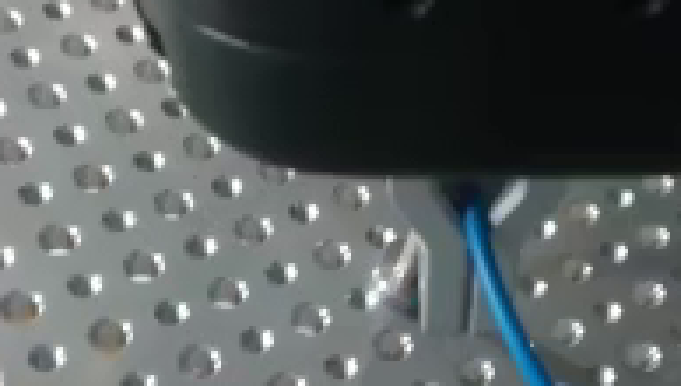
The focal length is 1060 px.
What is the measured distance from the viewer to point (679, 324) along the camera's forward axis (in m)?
0.266

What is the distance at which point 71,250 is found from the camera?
9.71 inches

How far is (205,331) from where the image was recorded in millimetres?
239

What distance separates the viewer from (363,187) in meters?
0.274

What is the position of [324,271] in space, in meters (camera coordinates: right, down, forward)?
(-0.004, 0.019, 0.255)

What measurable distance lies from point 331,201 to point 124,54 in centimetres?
7.0

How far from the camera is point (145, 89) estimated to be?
0.925 feet

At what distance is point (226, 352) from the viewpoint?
9.32 inches

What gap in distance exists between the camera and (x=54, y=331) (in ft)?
0.763

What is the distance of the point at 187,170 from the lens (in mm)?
268

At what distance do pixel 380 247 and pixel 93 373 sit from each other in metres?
0.076

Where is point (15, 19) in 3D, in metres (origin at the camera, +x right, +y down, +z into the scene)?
(-0.086, -0.046, 0.290)

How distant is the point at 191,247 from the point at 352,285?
3.9cm

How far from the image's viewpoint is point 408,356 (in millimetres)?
245

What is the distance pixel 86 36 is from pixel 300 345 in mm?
108

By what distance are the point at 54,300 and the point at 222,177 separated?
0.175 feet

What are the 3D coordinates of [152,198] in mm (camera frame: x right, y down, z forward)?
(-45, 1, 260)
